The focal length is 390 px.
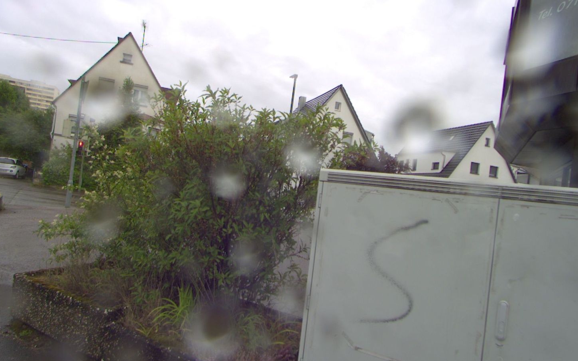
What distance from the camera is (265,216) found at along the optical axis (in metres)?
3.36

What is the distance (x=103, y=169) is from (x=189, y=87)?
24.0 meters

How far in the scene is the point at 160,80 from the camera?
9.82 feet

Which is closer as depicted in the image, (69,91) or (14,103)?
(69,91)

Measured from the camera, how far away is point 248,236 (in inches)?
124

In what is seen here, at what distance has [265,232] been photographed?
317cm

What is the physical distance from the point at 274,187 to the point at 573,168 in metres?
8.60

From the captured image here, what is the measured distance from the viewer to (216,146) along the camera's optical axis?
2.49 metres

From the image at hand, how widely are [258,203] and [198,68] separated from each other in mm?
1066

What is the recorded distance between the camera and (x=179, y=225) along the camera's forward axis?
10.5 feet

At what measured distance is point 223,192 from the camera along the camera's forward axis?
2605 mm

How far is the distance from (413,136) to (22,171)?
134 ft

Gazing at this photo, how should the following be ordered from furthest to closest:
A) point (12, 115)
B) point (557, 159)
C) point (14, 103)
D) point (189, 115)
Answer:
point (14, 103) > point (12, 115) > point (557, 159) > point (189, 115)

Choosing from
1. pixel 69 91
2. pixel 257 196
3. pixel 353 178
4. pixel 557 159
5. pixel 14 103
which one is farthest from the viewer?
pixel 14 103

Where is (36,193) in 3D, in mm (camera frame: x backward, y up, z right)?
(-18555, -593, -12403)

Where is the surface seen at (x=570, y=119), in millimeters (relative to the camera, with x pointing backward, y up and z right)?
(-8175, 1144, 5516)

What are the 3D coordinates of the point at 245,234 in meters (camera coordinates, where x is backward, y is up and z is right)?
(-2.95, -0.40, -0.33)

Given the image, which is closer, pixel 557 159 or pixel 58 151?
pixel 557 159

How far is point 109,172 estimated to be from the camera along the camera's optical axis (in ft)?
78.9

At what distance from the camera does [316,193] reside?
2636 mm

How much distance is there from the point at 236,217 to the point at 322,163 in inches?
27.7

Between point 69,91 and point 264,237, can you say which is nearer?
point 264,237

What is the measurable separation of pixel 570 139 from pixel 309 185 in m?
9.05
